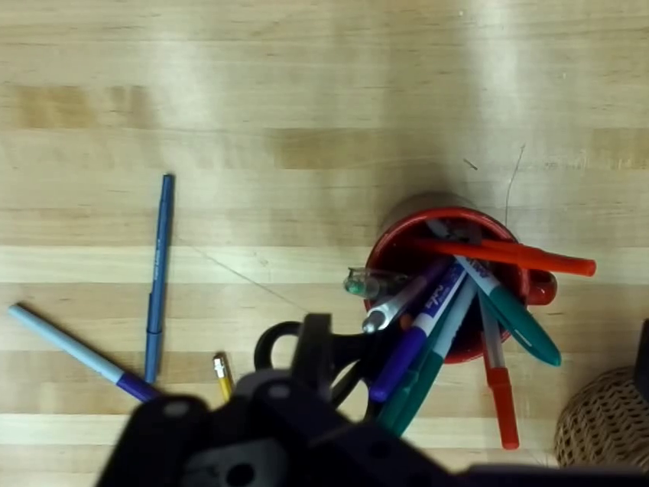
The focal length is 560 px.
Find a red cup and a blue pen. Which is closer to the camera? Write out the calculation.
Red cup: pixel (531, 284), depth ~ 31.3 cm
Blue pen: pixel (157, 295), depth ~ 38.9 cm
Comparison: 31.3 < 38.9
Closer to the camera: red cup
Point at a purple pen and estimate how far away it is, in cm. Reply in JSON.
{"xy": [412, 341], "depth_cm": 27.6}
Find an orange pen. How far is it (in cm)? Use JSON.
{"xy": [497, 251], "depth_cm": 29.8}
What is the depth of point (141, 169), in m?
0.37
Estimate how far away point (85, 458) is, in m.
0.44
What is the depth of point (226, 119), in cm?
35.8
